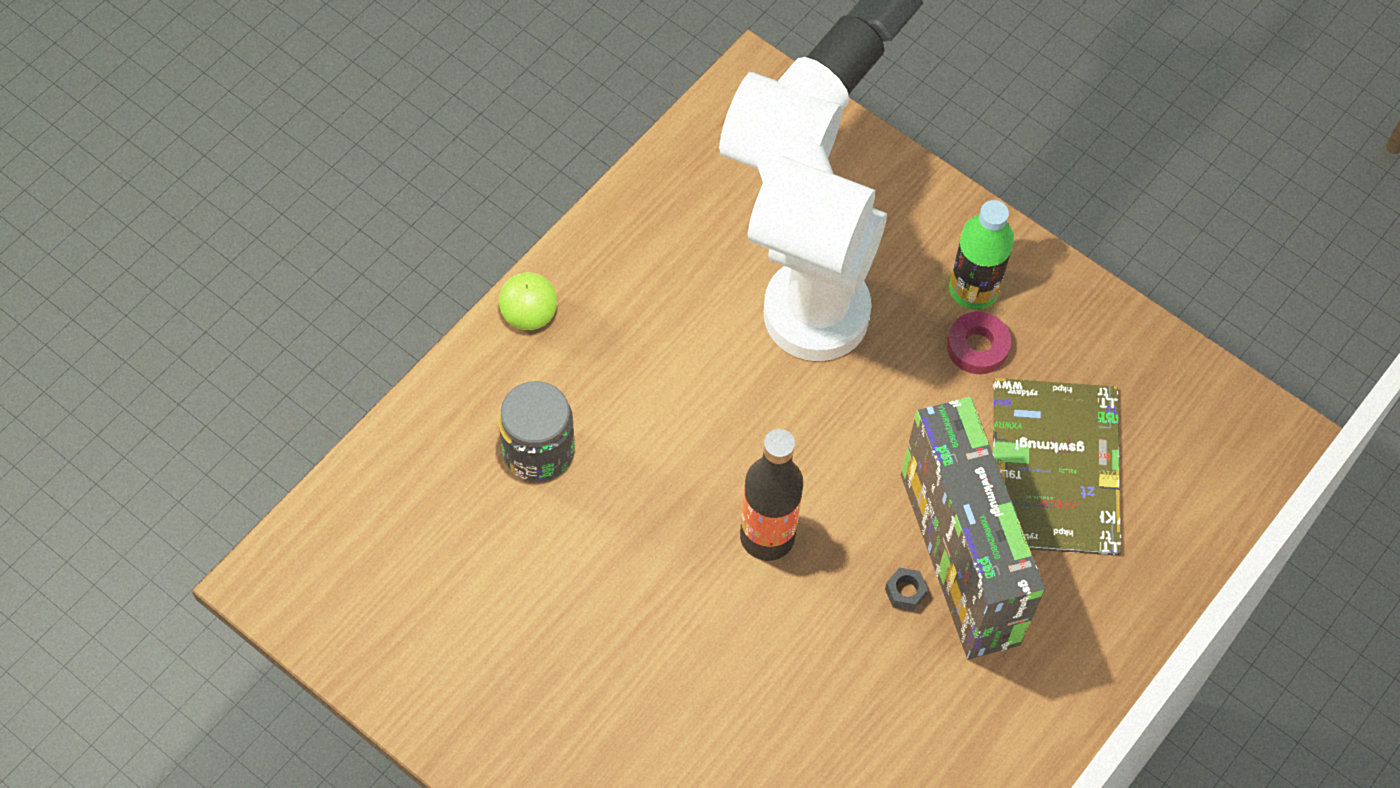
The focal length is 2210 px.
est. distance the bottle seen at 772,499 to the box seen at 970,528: 0.7 ft
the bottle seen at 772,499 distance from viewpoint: 7.3 ft
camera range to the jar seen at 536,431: 7.6 ft
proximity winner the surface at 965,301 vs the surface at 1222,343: the surface at 965,301
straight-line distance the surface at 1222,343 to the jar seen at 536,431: 5.2 ft
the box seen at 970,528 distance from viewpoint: 7.3 ft
